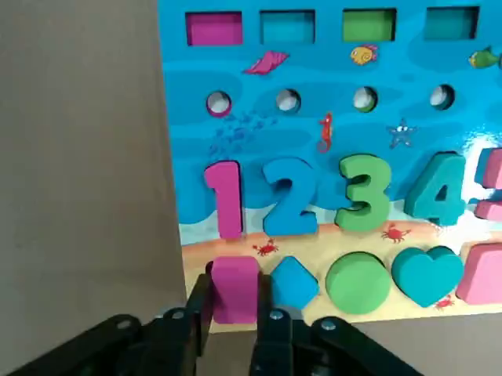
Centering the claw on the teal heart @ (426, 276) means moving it 104 mm to the right and 3 mm up.
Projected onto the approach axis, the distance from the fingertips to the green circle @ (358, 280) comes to 12 mm.
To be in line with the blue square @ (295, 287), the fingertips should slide 31 mm to the right.
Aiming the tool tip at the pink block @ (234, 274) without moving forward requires 1 mm to the left and 11 mm up.
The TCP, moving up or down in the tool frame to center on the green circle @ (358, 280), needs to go 1 mm up.
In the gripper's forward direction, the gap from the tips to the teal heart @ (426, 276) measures 13 mm.
